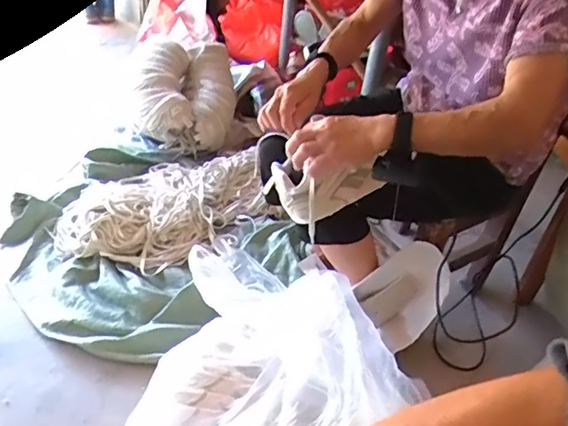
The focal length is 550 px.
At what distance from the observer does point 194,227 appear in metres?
1.150

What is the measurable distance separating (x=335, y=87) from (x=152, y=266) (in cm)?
65.4

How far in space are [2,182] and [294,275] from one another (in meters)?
0.773

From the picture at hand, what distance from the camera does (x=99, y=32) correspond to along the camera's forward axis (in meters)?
2.087

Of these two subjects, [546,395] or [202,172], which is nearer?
[546,395]

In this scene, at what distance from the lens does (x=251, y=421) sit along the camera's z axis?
0.727 m

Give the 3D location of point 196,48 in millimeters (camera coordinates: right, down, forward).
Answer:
(-232, -438, 1466)

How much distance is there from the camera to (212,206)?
48.01 inches

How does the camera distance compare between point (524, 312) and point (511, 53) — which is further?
point (524, 312)

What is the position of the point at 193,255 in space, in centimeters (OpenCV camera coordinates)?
(-14.0, 6.6, 85.1)

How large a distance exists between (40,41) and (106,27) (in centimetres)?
26.9

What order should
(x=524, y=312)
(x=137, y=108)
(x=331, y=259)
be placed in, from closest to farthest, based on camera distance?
1. (x=331, y=259)
2. (x=524, y=312)
3. (x=137, y=108)

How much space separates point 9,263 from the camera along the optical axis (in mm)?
1112

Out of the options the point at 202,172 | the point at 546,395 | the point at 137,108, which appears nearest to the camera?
the point at 546,395

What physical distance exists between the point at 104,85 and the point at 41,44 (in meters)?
0.651

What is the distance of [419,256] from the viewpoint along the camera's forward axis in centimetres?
83.8

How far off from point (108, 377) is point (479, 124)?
0.714 meters

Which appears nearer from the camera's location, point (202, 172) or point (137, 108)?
point (202, 172)

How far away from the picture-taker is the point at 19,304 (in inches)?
40.89

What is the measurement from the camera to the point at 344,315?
2.458ft

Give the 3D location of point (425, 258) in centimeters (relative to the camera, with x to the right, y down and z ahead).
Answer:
(21.5, 6.9, 83.5)

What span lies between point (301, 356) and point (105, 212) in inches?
22.78

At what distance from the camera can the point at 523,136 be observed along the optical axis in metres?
0.702
